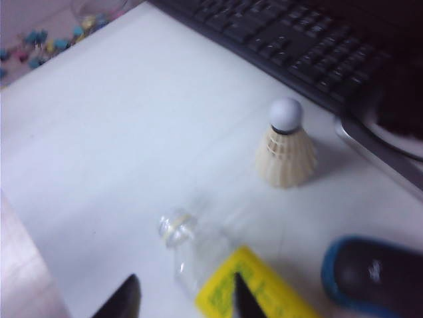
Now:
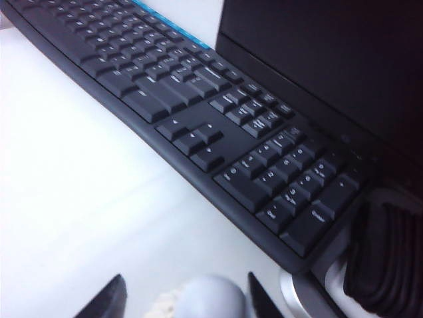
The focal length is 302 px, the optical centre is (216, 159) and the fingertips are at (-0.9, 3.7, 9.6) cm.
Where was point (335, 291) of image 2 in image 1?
[372, 125]
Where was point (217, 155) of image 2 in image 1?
[288, 55]
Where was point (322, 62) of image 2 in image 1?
out of view
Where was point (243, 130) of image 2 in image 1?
[306, 35]
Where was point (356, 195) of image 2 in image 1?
[387, 63]
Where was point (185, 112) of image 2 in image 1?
[264, 31]
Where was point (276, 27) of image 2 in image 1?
out of view
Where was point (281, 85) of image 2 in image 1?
out of view
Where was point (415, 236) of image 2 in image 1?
out of view
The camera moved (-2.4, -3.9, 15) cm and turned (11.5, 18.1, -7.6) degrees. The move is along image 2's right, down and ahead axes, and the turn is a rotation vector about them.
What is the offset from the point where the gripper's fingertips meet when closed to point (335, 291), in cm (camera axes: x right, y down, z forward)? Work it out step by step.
In image 1: (372, 125)
Lens distortion: small
With the camera's turn undone = (372, 125) rotated by (-11.5, -18.1, 7.6) degrees = (264, 199)
Disparity in y = 199 - 291 = -92 px
Pixels from centre = 199 - 159 = 40 px
Depth = (focal length × move down - pixels from centre × move ahead) / disparity = (302 × (-3.9) - 40 × 15) / (-92) = (-1177.8 - 600) / (-92) = -1777.8 / (-92) = 19.3 cm
Right of the camera = (x - centre x) × depth / focal length = (335 - 216) × 19.3 / 302 = 7.6 cm
Down from the camera = (y - centre y) × depth / focal length = (291 - 159) × 19.3 / 302 = 8.4 cm
Offset = (right, down, depth) - fingertips = (7.6, 8.4, 19.3) - (-0.9, 3.7, 9.6) = (8.5, 4.7, 9.7) cm
Between the fingers? no
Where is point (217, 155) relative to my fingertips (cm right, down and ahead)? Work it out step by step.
In image 1: (288, 55)
Lens distortion: small
With the camera's turn undone = (288, 55) rotated by (-11.5, -18.1, 7.6) degrees = (198, 125)
Disparity in y = 125 - 155 = -30 px
Pixels from centre = 125 - 159 = -34 px
Depth = (focal length × move down - pixels from centre × move ahead) / disparity = (302 × (-3.9) - (-34) × 15) / (-30) = (-1177.8 - (-510)) / (-30) = -667.8 / (-30) = 22.3 cm
Right of the camera = (x - centre x) × depth / focal length = (217 - 216) × 22.3 / 302 = 0.1 cm
Down from the camera = (y - centre y) × depth / focal length = (155 - 159) × 22.3 / 302 = -0.3 cm
Offset = (right, down, depth) - fingertips = (0.1, -0.3, 22.3) - (-0.9, 3.7, 9.6) = (1.0, -4.0, 12.7) cm
Between the fingers? no
